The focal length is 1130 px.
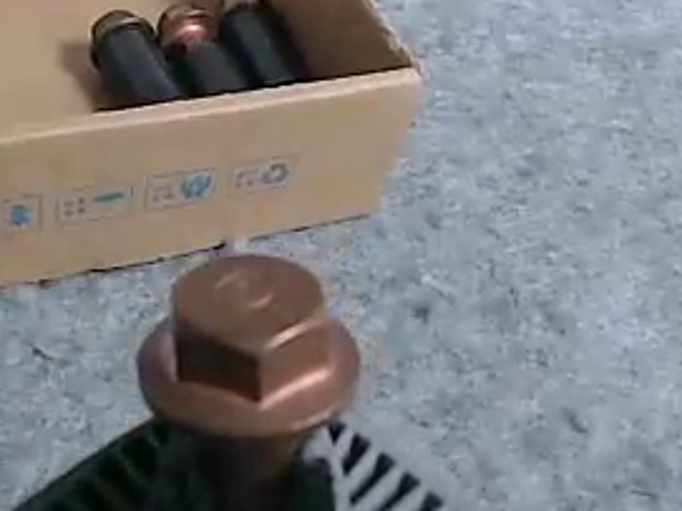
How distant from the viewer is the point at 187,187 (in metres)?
0.284

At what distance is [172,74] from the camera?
0.331 meters

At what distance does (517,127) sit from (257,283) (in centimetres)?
26.6

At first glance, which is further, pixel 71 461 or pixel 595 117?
pixel 595 117

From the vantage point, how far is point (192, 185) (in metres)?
0.284

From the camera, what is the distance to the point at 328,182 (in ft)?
1.008

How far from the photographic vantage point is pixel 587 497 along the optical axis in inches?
10.96

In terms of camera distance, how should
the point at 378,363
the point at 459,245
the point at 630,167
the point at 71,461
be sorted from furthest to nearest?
the point at 630,167 → the point at 459,245 → the point at 378,363 → the point at 71,461

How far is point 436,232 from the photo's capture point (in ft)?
1.078

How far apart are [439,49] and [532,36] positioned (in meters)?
0.037

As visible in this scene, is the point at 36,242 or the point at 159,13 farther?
the point at 159,13

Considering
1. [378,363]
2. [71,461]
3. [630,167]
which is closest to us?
[71,461]

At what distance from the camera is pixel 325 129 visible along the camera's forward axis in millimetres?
290

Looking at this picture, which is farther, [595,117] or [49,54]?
[595,117]

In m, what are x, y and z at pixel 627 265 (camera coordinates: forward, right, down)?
(0.334, 0.083, 0.003)

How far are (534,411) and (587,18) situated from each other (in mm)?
177

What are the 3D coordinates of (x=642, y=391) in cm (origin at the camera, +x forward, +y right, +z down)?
(30.4, 8.0, 3.6)

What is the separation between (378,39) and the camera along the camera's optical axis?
310 millimetres

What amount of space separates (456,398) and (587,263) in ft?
0.220

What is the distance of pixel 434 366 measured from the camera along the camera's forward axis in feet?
0.975

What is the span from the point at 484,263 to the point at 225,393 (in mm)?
220

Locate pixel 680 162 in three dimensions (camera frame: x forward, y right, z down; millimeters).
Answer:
(369, 108, -30)
